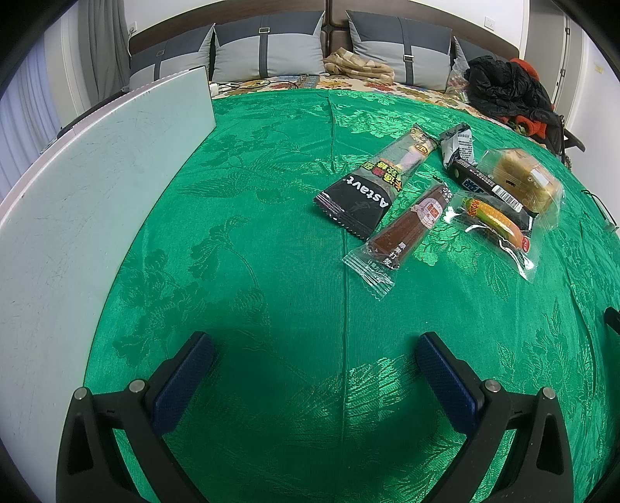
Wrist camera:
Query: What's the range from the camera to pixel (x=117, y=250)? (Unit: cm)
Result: Approximately 13.5 centimetres.
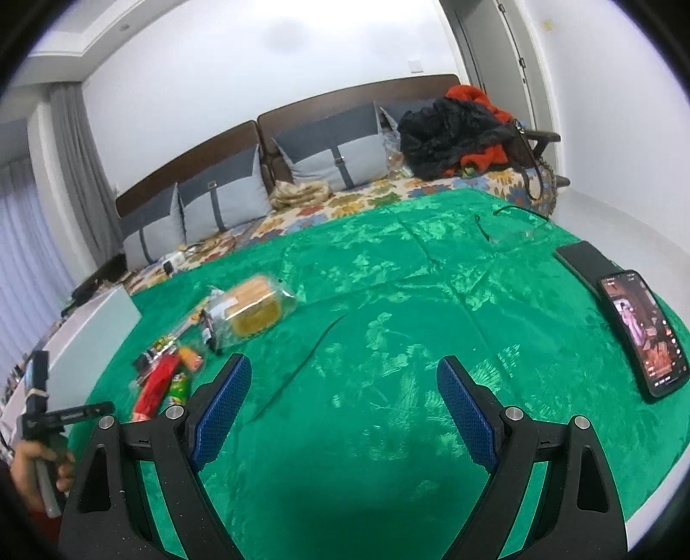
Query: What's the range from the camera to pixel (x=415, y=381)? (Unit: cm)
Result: Approximately 22.1 centimetres.
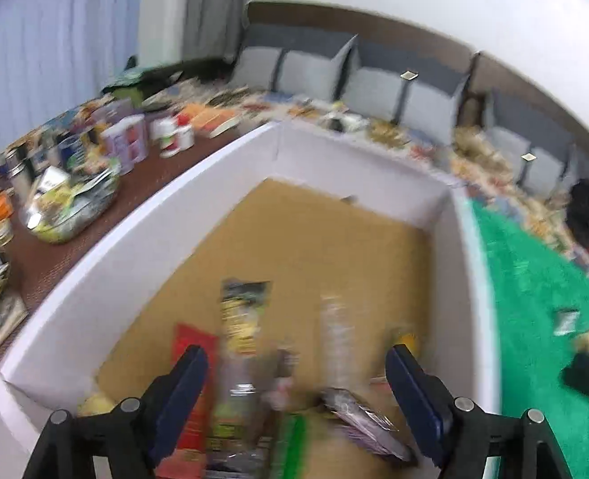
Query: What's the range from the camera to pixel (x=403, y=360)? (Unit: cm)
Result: Approximately 9.0 centimetres.
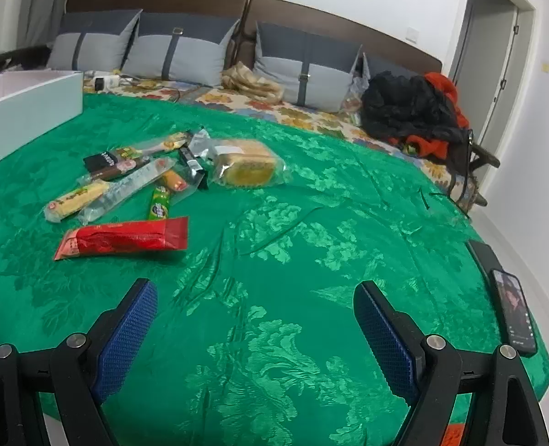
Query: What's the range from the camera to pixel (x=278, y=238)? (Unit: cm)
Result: Approximately 32.0 centimetres.
